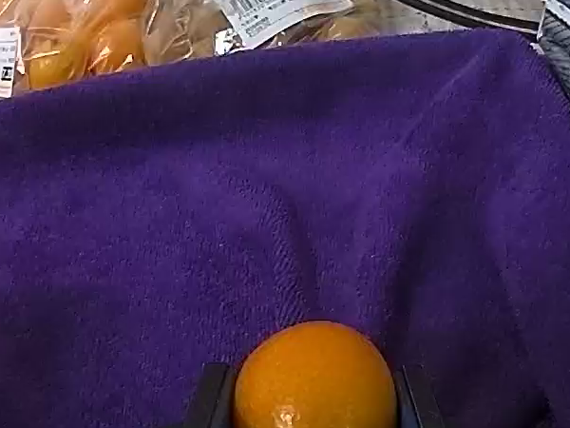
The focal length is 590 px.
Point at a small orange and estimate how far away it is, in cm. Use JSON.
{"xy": [315, 402], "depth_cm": 9.7}
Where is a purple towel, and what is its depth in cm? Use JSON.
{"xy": [5, 287], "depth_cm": 18.9}
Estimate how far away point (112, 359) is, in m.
0.17
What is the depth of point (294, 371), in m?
0.10
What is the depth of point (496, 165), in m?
0.17
